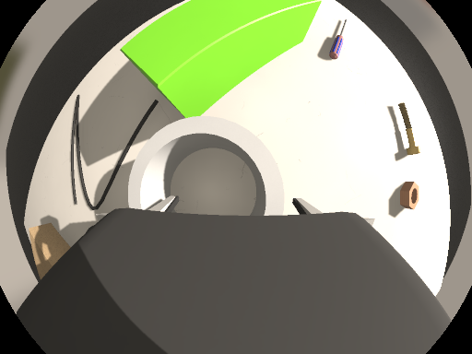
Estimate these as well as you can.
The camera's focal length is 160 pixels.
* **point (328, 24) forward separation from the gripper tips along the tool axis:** 9.7 cm.
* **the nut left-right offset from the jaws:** Right by 21.2 cm.
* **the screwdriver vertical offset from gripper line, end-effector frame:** Up by 16.6 cm.
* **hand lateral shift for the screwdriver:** Right by 12.4 cm.
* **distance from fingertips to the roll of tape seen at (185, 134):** 5.6 cm.
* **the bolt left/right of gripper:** Right.
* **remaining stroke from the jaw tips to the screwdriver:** 6.7 cm.
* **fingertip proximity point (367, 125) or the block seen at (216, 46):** The block seen at (216, 46).
